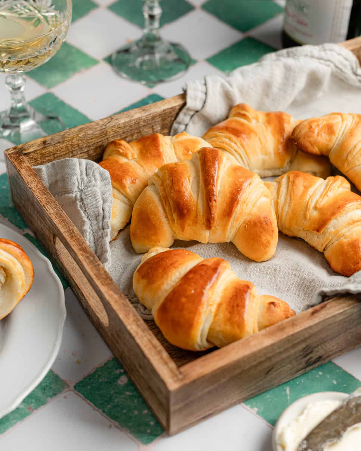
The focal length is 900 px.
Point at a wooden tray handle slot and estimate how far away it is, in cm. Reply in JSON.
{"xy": [82, 285], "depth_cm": 65.7}
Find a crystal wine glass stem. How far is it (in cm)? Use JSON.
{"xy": [16, 96], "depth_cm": 80.9}
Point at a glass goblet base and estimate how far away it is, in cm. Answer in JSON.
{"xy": [151, 61], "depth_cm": 92.9}
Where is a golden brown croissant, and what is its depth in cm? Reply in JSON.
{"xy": [202, 300], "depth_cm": 60.9}
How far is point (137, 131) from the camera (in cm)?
76.0
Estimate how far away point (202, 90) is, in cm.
78.1
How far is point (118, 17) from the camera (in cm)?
98.6
